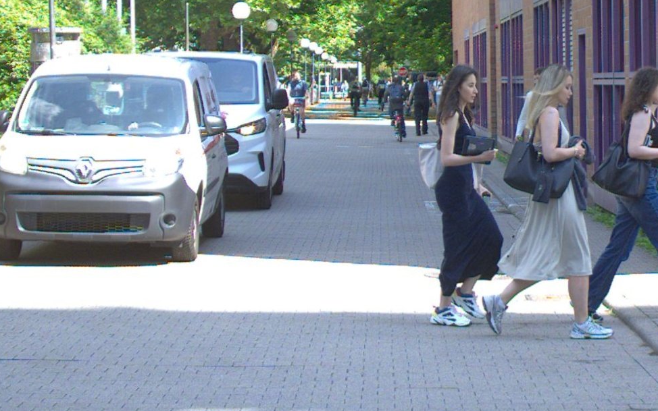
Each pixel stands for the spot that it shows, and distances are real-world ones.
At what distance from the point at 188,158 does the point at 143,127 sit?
217 centimetres

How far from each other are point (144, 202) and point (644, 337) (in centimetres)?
612

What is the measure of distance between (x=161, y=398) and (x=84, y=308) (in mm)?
4402

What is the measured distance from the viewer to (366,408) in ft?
36.6

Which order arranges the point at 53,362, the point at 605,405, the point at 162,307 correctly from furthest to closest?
the point at 162,307 > the point at 53,362 > the point at 605,405

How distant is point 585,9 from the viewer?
3192 cm

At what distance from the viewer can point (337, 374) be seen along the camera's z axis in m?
12.5

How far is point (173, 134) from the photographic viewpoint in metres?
20.0

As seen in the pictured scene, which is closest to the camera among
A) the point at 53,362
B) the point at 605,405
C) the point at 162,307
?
the point at 605,405

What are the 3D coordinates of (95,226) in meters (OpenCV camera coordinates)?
(-1.95, 0.17, 19.50)

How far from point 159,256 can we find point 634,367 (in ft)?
26.2

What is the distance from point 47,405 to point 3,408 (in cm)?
25

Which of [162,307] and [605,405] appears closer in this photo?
[605,405]

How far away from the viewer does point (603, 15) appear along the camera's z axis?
29119 millimetres

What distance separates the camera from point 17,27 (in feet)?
165

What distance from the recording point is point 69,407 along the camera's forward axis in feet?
36.2

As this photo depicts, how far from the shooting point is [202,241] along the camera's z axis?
19770mm

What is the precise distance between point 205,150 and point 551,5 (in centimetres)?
2018

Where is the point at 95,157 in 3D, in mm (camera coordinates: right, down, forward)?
(-1942, -398, 19388)

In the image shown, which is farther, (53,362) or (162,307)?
(162,307)

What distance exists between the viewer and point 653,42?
2362 centimetres

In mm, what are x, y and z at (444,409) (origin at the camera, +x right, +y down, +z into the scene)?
(554, 969, 11074)

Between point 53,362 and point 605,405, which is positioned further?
point 53,362
